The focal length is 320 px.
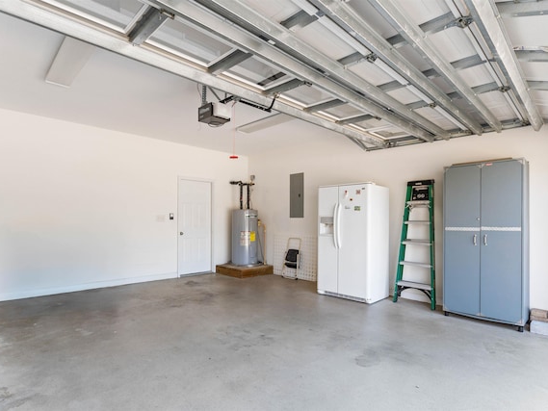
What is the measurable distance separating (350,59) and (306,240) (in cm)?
457

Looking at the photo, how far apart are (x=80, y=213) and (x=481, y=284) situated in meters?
6.09

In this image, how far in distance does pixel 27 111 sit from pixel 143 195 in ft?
7.33

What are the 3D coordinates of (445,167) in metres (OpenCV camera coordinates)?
(2.32, -0.51, 4.47)

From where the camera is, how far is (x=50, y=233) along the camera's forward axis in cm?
513

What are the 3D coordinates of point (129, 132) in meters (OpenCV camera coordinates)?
(-2.64, -1.34, 5.86)

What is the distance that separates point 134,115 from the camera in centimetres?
480

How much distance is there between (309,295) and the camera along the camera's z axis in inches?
213

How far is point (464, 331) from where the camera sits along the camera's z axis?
12.5 ft

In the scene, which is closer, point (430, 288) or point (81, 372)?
point (81, 372)

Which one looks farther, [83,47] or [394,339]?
[394,339]

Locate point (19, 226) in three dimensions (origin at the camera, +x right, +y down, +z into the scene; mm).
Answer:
(-3888, 324, 4857)

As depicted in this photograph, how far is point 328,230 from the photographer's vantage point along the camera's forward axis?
5.51 metres

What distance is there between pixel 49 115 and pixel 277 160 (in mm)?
4316

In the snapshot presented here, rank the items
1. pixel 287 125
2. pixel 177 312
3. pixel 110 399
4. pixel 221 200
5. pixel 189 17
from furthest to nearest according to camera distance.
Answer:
pixel 221 200 → pixel 287 125 → pixel 177 312 → pixel 110 399 → pixel 189 17

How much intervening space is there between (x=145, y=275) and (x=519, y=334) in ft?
19.2

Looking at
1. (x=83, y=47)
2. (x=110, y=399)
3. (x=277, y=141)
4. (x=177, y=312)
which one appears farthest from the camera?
(x=277, y=141)

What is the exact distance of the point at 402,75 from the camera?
266 cm

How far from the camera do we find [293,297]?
5.26 metres

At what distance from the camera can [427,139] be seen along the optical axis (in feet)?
15.8

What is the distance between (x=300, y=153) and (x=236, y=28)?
15.9ft

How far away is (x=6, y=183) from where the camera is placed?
4745 mm

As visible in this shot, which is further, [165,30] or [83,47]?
[83,47]
